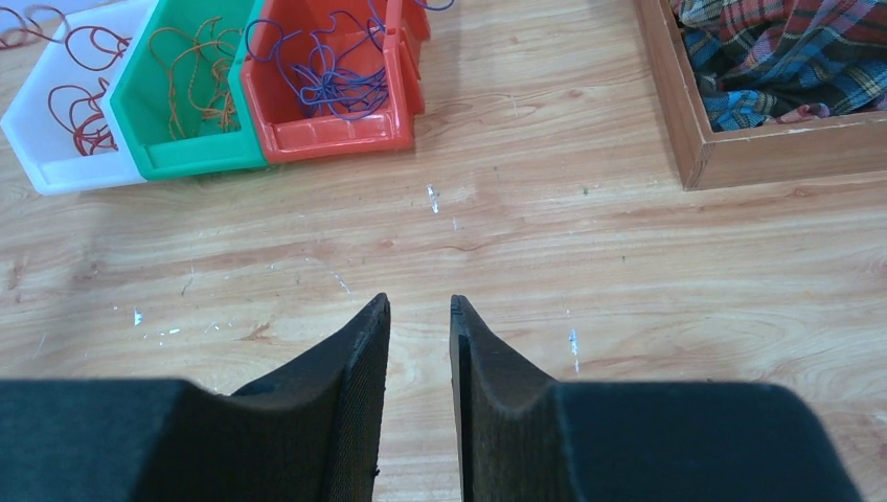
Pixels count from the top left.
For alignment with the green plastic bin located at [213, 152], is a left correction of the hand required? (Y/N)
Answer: Y
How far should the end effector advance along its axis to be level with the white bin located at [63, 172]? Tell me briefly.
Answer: The white bin located at [63, 172]: 22.8 centimeters.
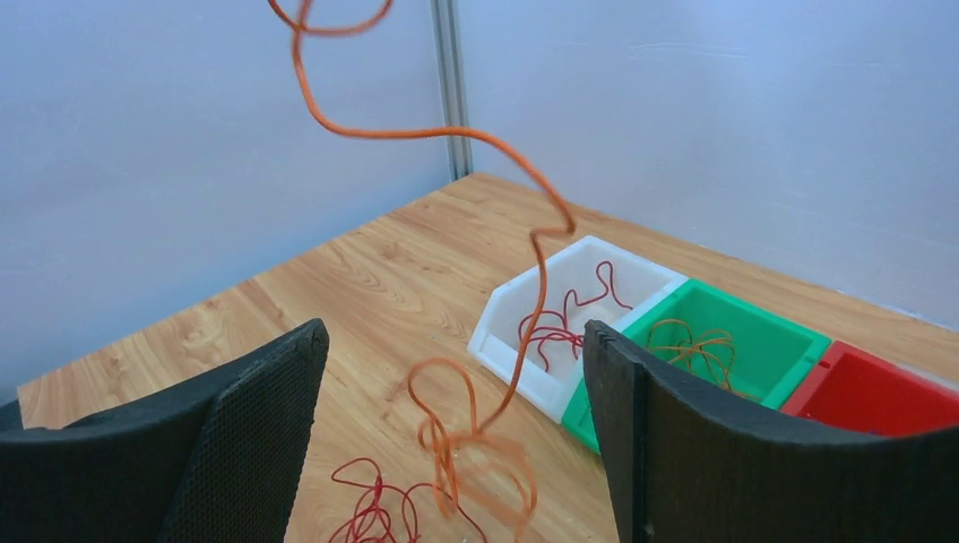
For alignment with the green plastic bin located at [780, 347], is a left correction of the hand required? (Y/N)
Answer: N
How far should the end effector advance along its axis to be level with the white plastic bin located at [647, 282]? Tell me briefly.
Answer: The white plastic bin located at [647, 282]: 21.8 centimeters.
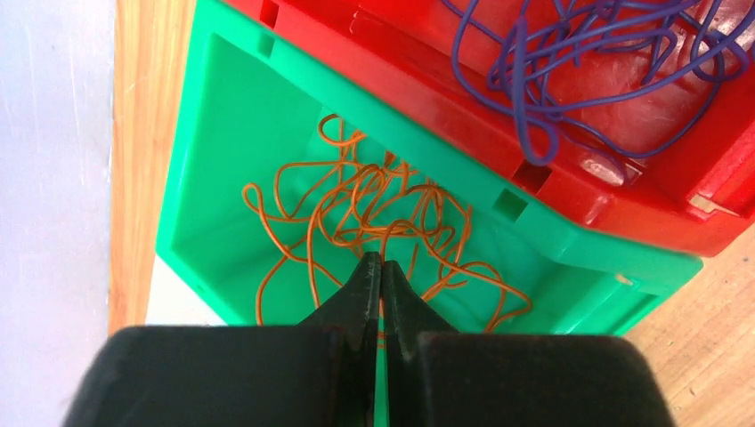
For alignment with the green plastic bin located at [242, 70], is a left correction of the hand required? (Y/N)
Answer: Y
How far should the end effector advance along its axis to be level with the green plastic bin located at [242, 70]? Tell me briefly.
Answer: The green plastic bin located at [242, 70]: 5.2 centimeters.
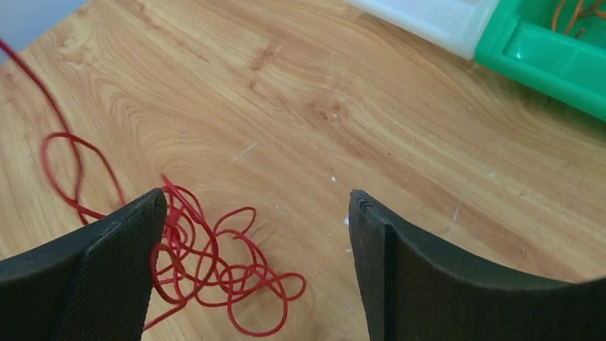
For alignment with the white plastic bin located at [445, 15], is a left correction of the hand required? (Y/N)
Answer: N
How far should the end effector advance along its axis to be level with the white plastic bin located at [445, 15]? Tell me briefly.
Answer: The white plastic bin located at [445, 15]: 13.8 centimeters.
